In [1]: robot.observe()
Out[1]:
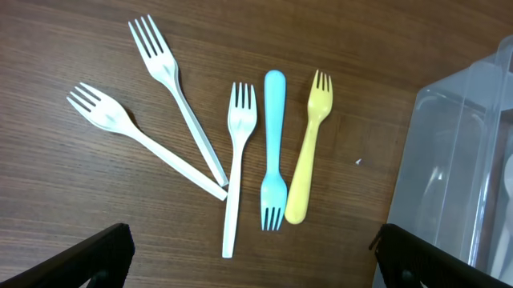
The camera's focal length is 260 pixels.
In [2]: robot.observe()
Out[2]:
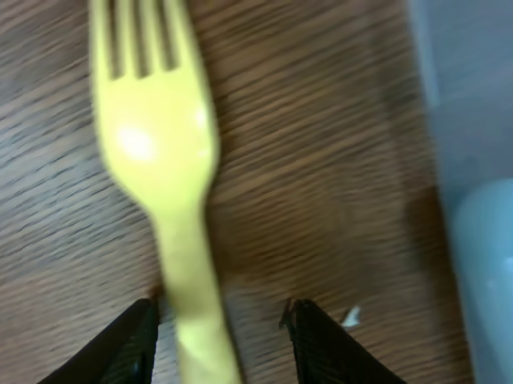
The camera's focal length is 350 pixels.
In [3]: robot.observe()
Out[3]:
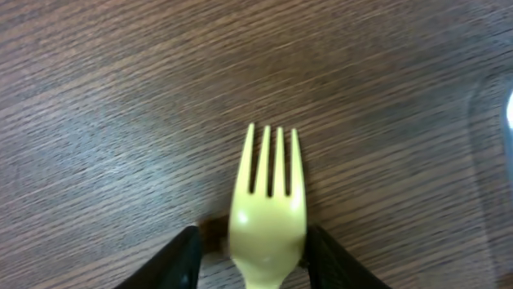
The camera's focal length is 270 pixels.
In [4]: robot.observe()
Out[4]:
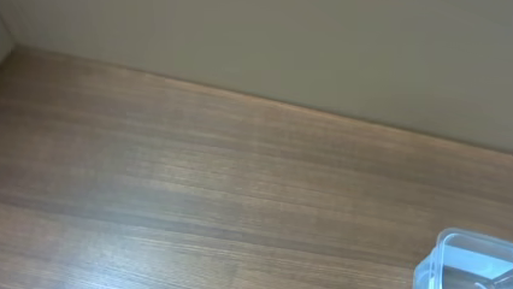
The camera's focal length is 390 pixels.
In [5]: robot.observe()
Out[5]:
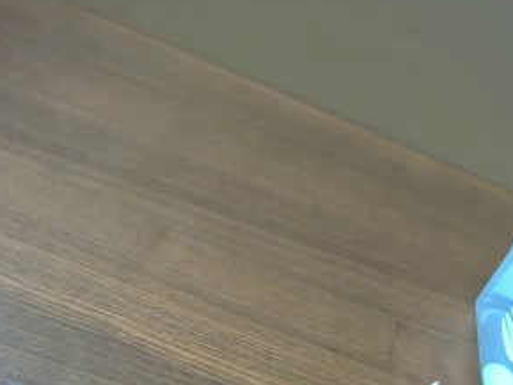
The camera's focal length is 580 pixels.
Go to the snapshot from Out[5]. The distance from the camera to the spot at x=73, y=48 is 556 millimeters.
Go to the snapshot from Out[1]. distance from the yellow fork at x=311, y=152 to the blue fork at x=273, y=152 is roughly 38 millimeters
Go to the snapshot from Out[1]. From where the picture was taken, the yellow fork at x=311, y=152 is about 260 millimeters away.
